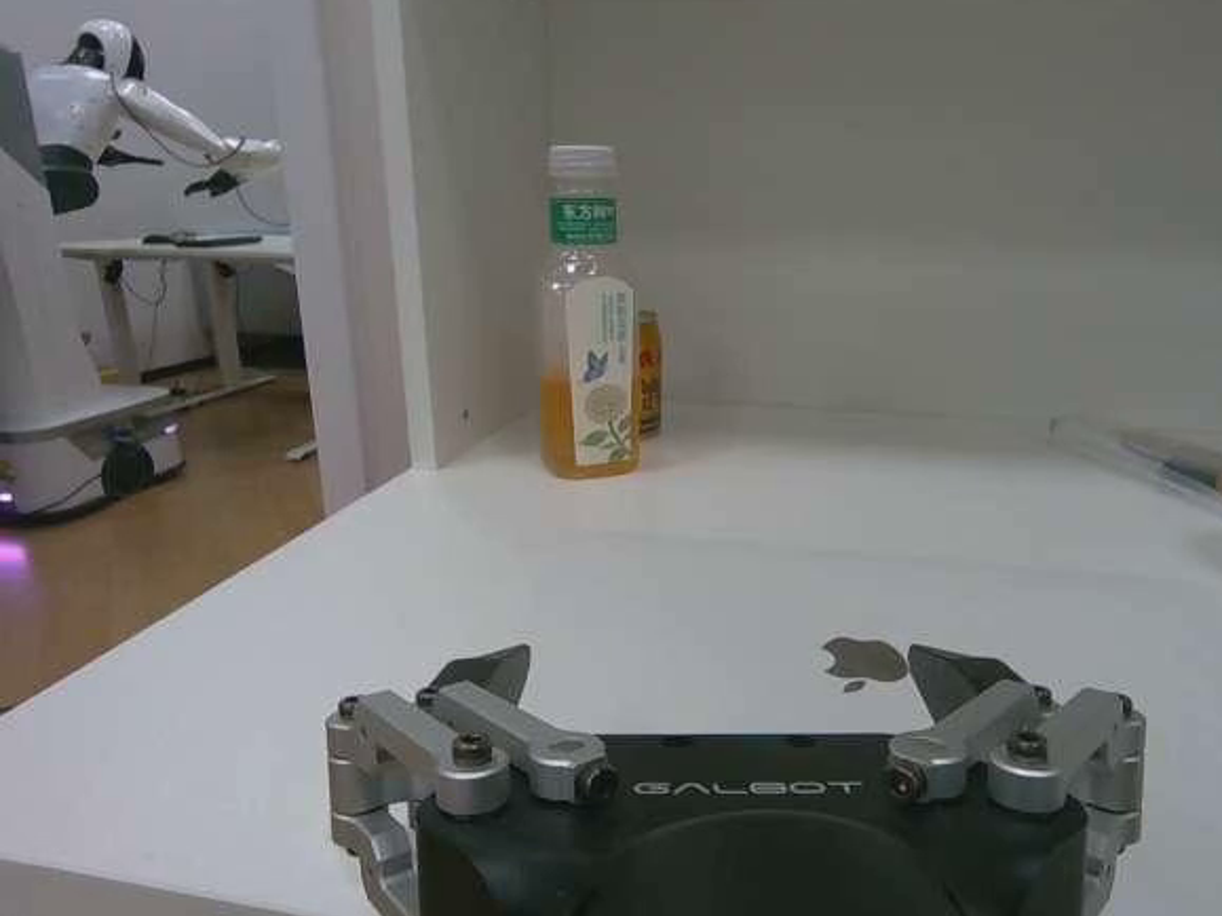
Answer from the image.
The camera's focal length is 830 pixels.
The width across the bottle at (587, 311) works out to 2.3 in.
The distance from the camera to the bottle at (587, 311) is 19.8 in.
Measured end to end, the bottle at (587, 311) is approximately 7.9 in.
